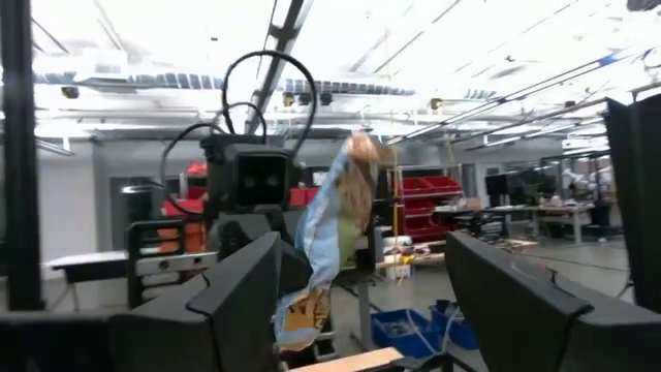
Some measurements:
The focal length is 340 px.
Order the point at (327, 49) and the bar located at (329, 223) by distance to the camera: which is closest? the bar located at (329, 223)
